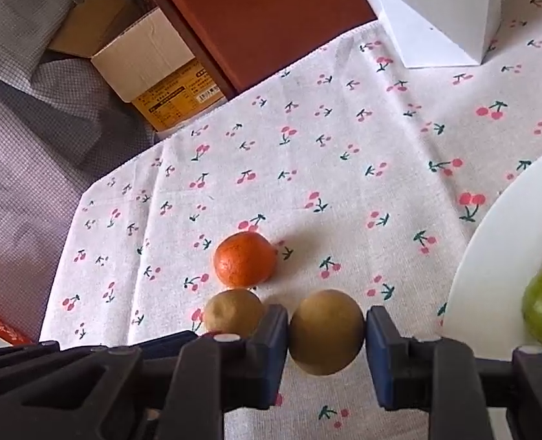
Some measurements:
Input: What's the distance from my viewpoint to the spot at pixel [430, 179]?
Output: Roughly 22.8 cm.
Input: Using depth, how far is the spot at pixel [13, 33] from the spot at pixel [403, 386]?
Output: Roughly 53.6 cm.
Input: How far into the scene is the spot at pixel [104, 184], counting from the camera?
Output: Roughly 41.9 cm.
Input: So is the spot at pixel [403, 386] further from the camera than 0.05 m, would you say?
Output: Yes.
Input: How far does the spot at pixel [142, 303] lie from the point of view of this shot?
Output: Roughly 28.6 cm.
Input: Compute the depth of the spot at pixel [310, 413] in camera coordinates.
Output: Roughly 18.8 cm.
